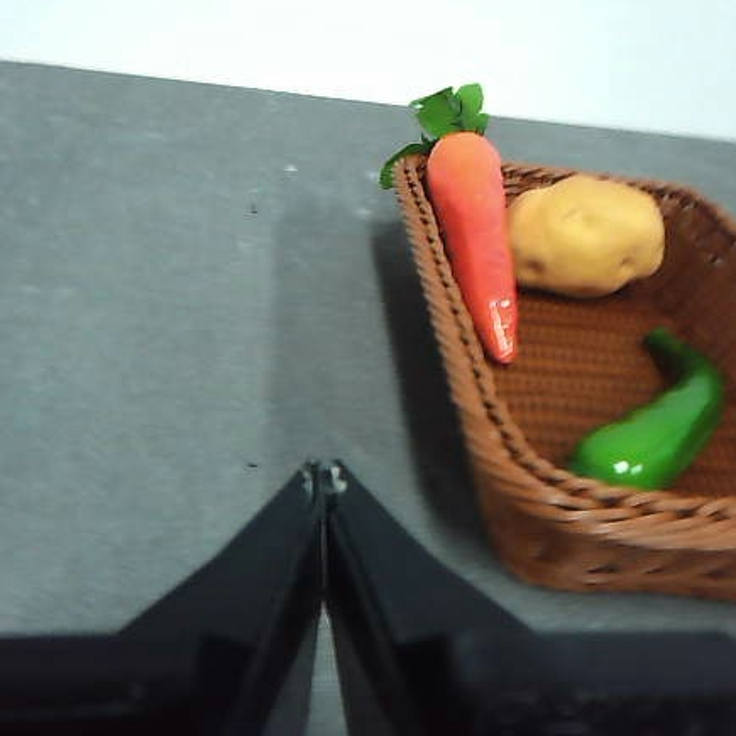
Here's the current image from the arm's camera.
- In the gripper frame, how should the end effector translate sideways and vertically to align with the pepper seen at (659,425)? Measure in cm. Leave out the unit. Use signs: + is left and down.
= [-12.8, 6.6]
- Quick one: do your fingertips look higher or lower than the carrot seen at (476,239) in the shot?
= lower
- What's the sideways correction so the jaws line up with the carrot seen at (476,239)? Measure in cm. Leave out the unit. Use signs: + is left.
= -7.7
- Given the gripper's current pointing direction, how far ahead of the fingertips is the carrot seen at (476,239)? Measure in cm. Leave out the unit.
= 26.6
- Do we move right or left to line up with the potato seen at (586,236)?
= right
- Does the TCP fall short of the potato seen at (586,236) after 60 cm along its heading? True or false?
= false
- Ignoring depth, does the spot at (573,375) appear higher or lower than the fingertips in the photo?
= higher
